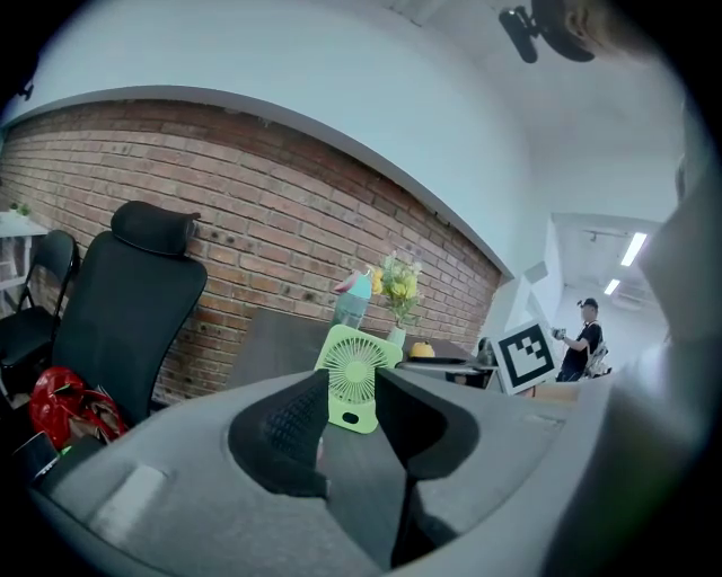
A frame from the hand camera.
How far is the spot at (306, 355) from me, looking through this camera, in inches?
Roughly 16.6 in
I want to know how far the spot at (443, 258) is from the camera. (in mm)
Roughly 937 mm
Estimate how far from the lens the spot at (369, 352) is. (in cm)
Roughly 28.0 cm
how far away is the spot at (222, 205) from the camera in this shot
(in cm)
Roughly 47.2 cm
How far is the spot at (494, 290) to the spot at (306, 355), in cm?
Roughly 162.9 cm
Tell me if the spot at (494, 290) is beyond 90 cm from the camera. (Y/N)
Y
